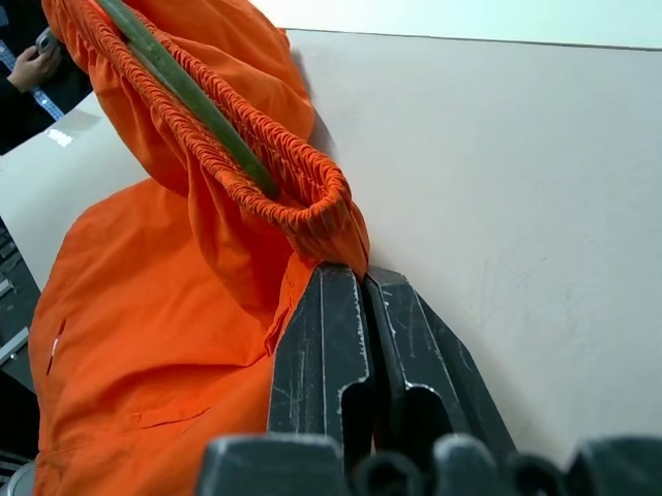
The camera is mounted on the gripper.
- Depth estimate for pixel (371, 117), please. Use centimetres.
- Around 30.8 cm.
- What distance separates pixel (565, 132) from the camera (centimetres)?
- Looks like 23.0 cm.
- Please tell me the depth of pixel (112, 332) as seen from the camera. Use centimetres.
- I'd estimate 23.8 cm.
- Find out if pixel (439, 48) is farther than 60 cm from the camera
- no
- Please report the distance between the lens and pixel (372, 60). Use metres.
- The depth is 0.365 m.
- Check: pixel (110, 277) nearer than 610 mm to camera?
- yes
